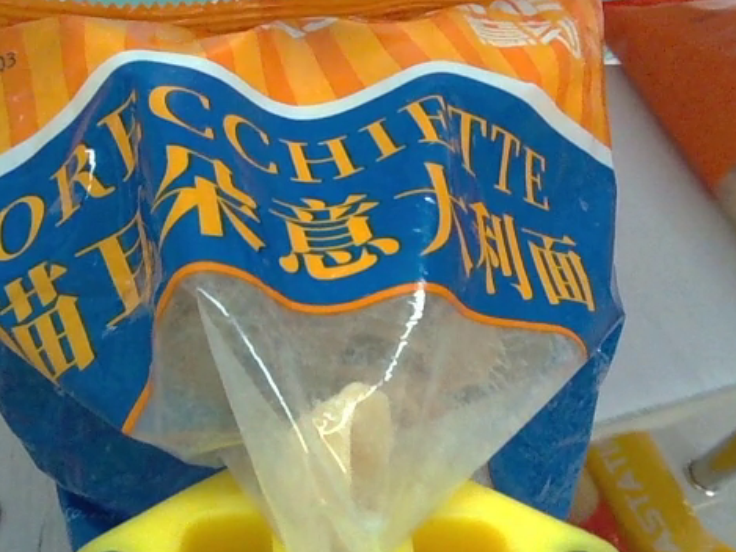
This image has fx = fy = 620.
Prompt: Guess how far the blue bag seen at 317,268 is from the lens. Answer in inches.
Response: 3.1in

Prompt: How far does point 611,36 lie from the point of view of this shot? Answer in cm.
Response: 35.9cm

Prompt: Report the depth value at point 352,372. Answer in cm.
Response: 7.0cm

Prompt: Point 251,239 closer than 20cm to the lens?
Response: Yes

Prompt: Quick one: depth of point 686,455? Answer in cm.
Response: 53.7cm

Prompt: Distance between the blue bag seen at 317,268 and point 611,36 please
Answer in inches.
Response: 13.6in

